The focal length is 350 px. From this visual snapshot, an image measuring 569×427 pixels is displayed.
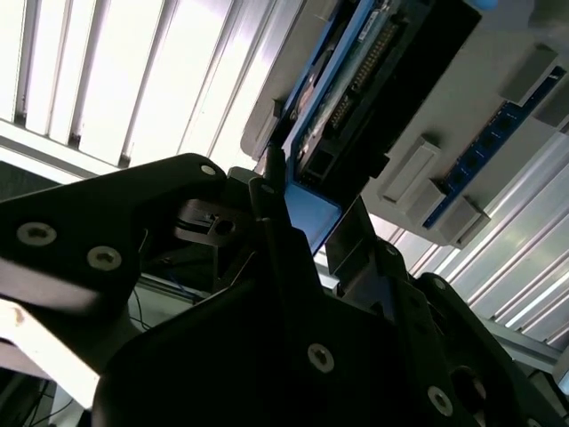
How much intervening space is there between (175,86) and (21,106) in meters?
0.119

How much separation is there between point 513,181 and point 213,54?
25.6 centimetres

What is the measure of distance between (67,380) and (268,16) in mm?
231

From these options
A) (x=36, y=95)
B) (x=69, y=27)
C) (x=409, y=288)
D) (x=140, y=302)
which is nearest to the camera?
(x=409, y=288)

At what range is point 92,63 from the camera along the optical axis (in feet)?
0.797

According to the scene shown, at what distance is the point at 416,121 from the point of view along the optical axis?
25.6 centimetres

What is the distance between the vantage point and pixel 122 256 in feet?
0.221

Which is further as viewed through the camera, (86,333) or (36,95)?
(36,95)

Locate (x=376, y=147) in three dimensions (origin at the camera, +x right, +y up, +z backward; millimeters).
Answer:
(30, 21, -113)

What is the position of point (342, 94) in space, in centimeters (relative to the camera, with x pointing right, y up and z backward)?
(1.8, 3.6, -10.9)

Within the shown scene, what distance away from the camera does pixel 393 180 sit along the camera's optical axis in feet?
0.901

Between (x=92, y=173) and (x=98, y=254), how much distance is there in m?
0.258

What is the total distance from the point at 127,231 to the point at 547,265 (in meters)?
0.390

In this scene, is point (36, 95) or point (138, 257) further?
point (36, 95)

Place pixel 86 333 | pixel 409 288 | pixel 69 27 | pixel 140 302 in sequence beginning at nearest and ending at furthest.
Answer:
pixel 86 333 < pixel 409 288 < pixel 69 27 < pixel 140 302

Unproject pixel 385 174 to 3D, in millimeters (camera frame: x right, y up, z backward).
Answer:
(80, 29, -277)

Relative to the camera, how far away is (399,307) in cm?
8.7

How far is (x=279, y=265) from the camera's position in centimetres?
7.9

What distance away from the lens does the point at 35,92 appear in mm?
254

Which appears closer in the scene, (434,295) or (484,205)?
(434,295)

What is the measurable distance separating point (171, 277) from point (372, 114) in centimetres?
116.6

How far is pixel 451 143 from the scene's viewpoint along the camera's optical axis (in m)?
0.265

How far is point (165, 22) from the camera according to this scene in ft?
0.755
